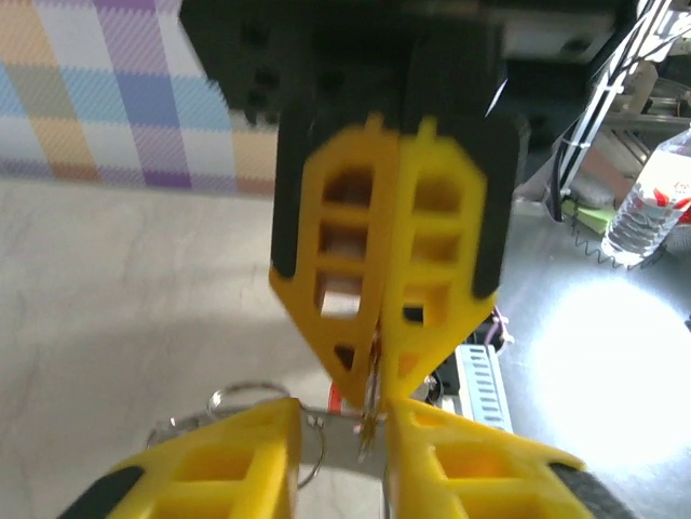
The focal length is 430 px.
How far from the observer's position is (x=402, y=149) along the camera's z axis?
0.292 ft

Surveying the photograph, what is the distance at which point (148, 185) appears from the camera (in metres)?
0.806

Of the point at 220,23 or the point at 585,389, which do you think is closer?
the point at 220,23

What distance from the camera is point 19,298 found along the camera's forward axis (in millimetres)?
530

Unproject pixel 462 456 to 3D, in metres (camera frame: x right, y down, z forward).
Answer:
(0.021, 0.033, 0.072)

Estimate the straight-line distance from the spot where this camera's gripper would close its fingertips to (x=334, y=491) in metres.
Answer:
0.345

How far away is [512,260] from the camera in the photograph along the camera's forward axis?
2.094ft

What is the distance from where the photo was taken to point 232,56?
0.330ft

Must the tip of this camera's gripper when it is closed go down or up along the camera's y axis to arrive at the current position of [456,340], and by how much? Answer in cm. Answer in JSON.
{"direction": "up", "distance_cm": 1.8}

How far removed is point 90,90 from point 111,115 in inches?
1.84

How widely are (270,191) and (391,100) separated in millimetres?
727

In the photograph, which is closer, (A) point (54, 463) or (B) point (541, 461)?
(B) point (541, 461)

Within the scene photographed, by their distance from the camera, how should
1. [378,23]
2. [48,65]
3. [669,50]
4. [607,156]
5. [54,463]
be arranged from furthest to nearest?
[607,156]
[48,65]
[669,50]
[54,463]
[378,23]

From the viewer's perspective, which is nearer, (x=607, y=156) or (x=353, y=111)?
(x=353, y=111)

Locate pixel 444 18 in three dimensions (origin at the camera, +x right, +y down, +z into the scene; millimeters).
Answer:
(22, -51, 90)

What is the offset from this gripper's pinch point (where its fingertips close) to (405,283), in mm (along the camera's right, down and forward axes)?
(14, -30, 0)

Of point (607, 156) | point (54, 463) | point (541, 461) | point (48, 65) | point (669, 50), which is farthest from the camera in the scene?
point (607, 156)

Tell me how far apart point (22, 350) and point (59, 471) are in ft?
0.539

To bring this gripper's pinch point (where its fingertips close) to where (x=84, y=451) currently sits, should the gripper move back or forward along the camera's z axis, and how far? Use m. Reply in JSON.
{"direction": "forward", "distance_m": 0.310}

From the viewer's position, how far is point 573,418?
45.7 centimetres

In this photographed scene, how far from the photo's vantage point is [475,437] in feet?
0.236

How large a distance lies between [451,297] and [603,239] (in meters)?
0.691

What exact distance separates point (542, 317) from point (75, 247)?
65.7cm

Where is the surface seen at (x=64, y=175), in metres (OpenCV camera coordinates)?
(-0.524, -0.162, 0.800)

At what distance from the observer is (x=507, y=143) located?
88mm

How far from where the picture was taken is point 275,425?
0.077 m

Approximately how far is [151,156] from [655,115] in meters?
1.156
